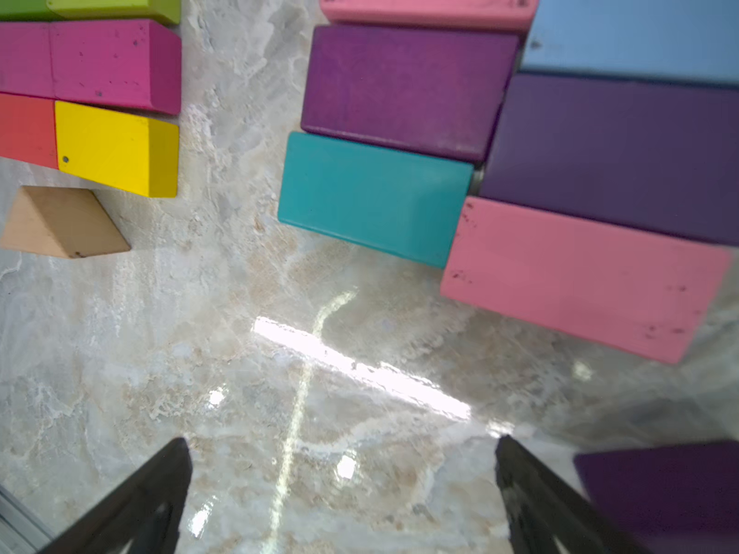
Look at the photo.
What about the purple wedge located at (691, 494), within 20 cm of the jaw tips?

Yes

